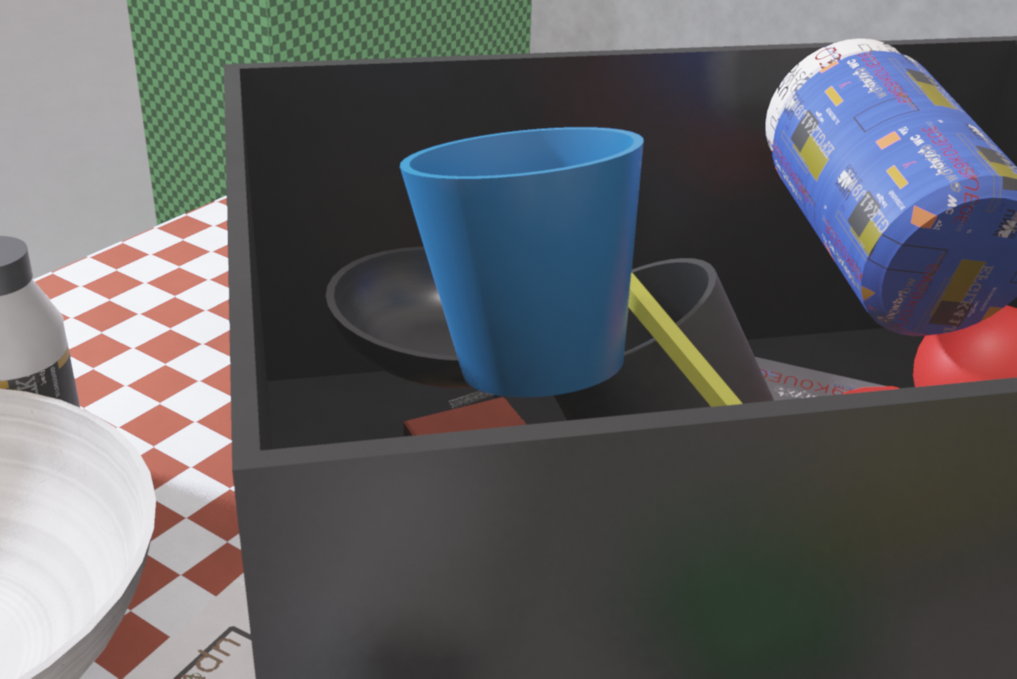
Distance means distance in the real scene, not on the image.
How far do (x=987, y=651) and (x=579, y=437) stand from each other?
0.175 m

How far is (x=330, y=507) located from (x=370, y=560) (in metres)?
0.021

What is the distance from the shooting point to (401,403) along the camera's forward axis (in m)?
0.603

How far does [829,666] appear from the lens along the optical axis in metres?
0.369

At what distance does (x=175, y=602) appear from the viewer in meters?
0.483

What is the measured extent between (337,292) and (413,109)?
129 mm

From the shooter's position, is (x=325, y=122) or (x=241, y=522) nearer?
(x=241, y=522)

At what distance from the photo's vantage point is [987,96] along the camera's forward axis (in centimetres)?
61.7

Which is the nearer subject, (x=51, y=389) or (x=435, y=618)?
(x=435, y=618)

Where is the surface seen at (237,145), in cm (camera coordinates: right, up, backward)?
(-10.4, 7.4, -45.4)

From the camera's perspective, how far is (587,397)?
17.56 inches

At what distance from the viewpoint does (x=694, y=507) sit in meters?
0.322

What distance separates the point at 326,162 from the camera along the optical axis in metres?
0.561

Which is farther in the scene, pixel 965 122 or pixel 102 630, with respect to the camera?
pixel 965 122

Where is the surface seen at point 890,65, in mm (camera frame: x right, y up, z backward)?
(167, 120, -519)

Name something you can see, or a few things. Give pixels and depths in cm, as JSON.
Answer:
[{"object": "bolt", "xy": [468, 399], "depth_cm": 59.9}, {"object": "jar", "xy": [898, 187], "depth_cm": 46.5}]

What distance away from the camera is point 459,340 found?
39.2cm

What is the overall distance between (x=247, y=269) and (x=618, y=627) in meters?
0.156
